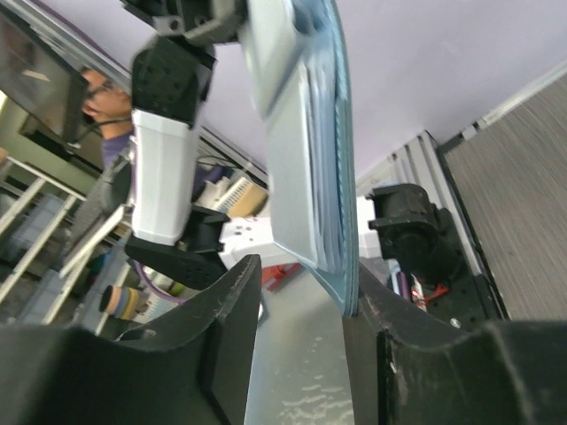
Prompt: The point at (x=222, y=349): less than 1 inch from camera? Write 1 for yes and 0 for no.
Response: 0

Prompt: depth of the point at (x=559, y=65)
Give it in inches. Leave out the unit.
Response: 22.5

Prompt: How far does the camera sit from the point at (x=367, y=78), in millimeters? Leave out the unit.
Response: 659

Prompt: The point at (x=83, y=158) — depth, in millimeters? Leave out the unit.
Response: 4036

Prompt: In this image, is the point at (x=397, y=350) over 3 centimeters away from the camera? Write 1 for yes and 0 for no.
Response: 1

